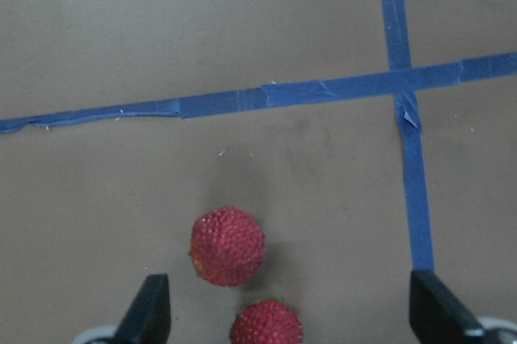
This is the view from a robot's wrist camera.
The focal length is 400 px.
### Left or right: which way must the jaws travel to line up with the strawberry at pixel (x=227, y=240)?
Left.

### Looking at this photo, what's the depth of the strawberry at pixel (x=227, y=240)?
About 154 mm.

